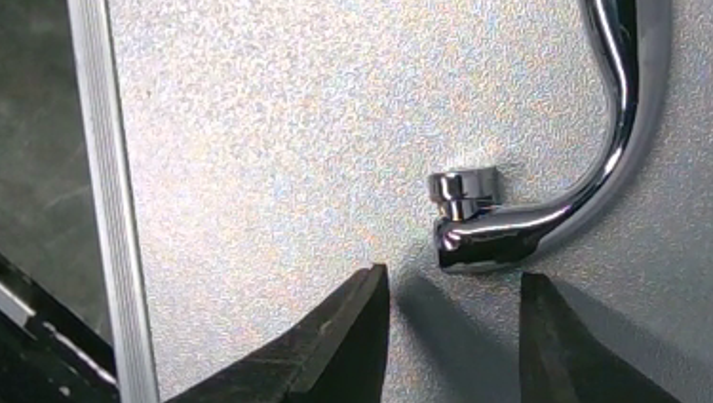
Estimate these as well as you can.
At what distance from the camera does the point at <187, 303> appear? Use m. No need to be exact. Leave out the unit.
0.17
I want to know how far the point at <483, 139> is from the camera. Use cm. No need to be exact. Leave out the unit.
15
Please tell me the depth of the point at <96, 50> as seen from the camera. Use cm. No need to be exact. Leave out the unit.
17
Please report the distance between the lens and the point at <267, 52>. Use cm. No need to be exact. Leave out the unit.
16
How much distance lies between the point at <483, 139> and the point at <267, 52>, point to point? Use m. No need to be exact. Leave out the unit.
0.05
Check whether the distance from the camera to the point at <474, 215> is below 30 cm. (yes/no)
Yes
